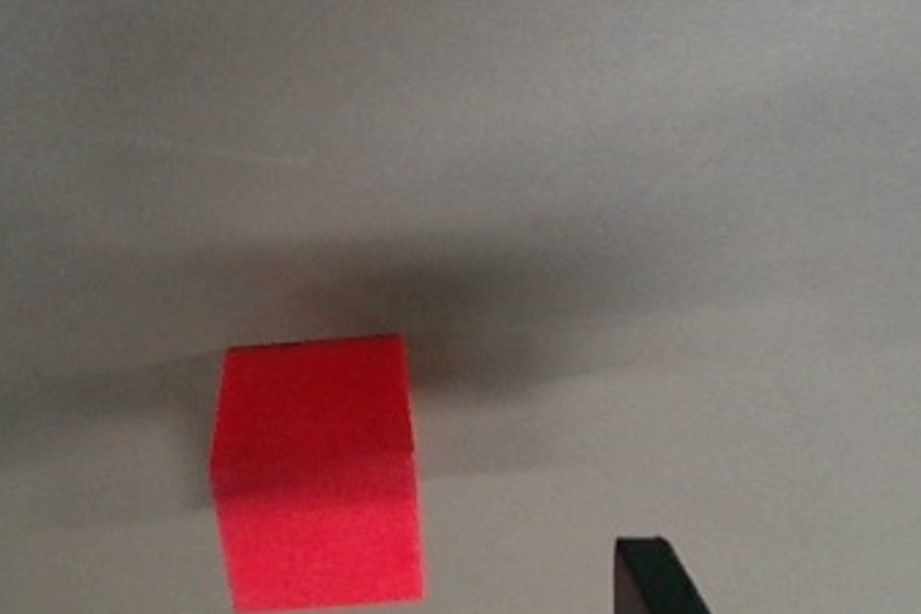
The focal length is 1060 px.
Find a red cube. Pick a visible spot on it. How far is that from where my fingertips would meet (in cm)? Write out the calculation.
Where the fingertips would meet: at (303, 560), depth ≈ 16.4 cm
Red cube: at (316, 472), depth ≈ 17.8 cm
Forward = object depth - fingertip depth = 17.8 - 16.4 = 1.4 cm
Right of the fingertips ≈ 0.1 cm
Down from the fingertips ≈ -1.0 cm
Total distance = √(forward² + right² + down²) = √(1.4² + 0.1² + (-1.0)²) = 1.7 cm
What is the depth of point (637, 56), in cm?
18.3
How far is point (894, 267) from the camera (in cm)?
20.4
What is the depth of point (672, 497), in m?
0.23
